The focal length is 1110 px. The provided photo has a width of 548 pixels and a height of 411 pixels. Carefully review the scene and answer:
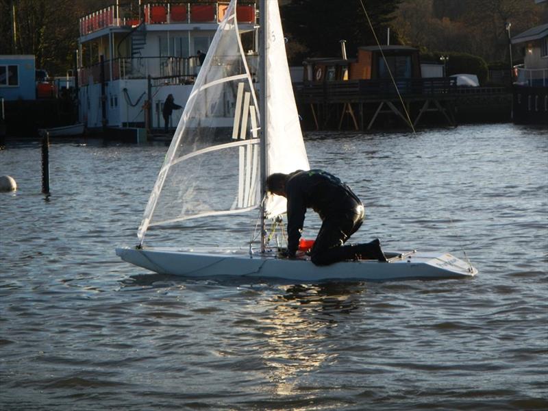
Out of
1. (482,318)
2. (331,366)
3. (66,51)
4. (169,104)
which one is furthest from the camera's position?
(66,51)

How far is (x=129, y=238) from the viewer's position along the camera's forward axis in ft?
57.1

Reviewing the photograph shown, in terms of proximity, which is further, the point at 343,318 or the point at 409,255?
the point at 409,255

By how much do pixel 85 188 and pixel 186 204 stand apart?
1490 centimetres

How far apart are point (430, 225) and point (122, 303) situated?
7.92 meters

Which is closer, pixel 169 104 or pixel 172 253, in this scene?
pixel 172 253

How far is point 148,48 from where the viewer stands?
175ft

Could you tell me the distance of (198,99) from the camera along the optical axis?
1281 cm

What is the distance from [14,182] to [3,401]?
19.2 metres

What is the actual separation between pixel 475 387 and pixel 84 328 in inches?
159

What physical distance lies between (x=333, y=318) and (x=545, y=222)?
332 inches

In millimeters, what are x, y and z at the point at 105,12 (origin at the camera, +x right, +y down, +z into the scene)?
(-8543, -9756, 56344)

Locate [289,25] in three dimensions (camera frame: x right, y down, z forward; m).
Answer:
(0.98, -11.51, 71.00)

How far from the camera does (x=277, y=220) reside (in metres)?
13.4

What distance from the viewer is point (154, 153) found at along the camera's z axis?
39938mm

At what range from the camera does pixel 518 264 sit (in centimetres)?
1389

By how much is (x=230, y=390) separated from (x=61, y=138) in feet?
164

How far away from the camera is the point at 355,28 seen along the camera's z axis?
70188mm

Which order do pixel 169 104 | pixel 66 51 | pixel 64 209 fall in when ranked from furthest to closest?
pixel 66 51
pixel 169 104
pixel 64 209

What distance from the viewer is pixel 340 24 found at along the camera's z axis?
70062 millimetres

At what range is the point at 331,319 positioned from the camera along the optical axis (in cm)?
1076

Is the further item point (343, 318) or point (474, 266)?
point (474, 266)

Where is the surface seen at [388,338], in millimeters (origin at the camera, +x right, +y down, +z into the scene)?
(1015, 1185, 9906)
